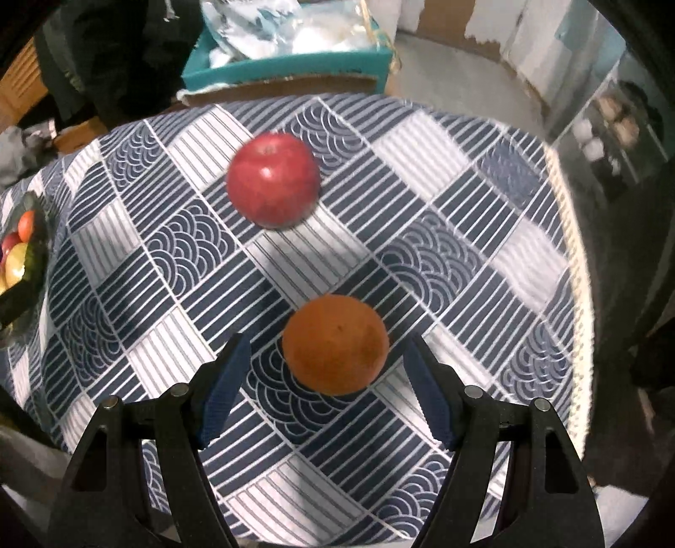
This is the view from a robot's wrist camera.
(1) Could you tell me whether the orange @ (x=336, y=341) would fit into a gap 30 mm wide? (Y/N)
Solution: N
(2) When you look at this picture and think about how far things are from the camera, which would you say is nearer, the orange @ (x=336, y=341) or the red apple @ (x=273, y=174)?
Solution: orange
